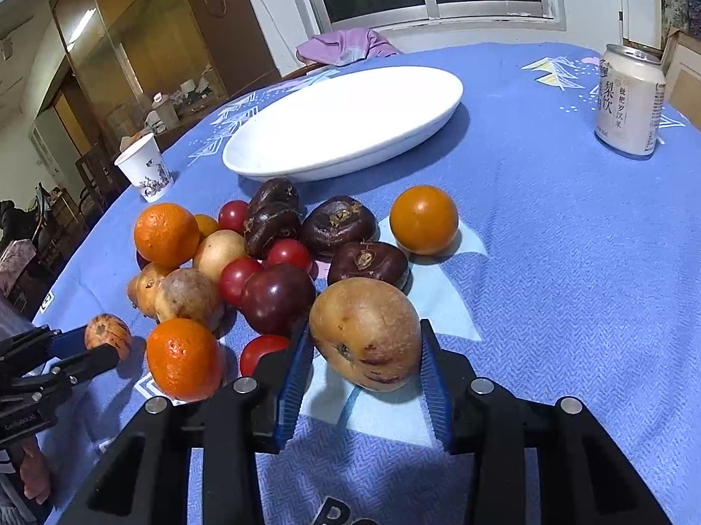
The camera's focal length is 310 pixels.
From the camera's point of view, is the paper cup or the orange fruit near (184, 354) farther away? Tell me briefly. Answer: The paper cup is the more distant one.
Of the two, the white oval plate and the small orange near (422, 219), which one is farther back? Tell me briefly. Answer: The white oval plate is deeper.
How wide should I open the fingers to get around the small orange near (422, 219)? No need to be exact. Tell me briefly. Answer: I'd say 37 mm.
